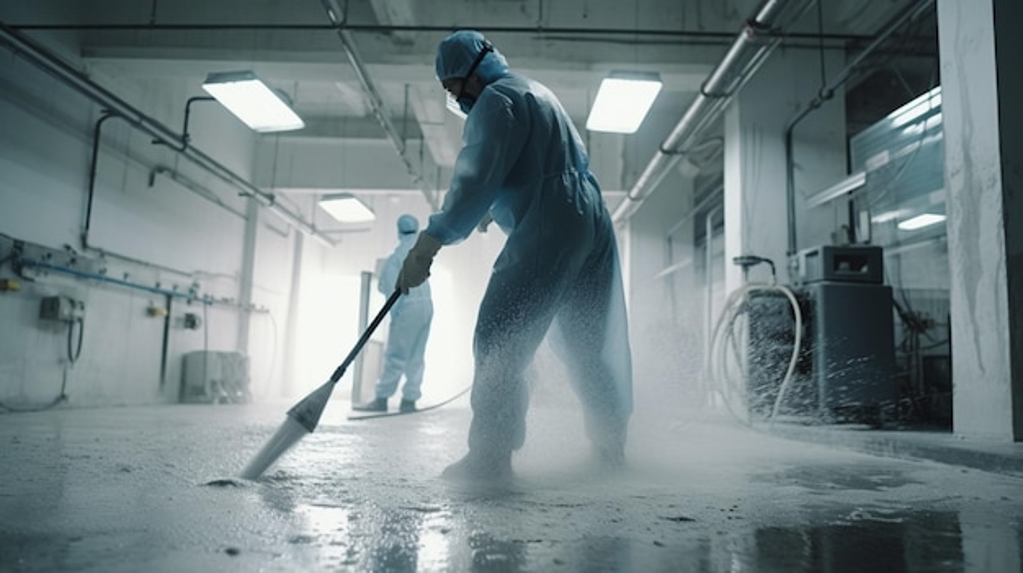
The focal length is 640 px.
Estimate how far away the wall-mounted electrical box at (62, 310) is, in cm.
417.4
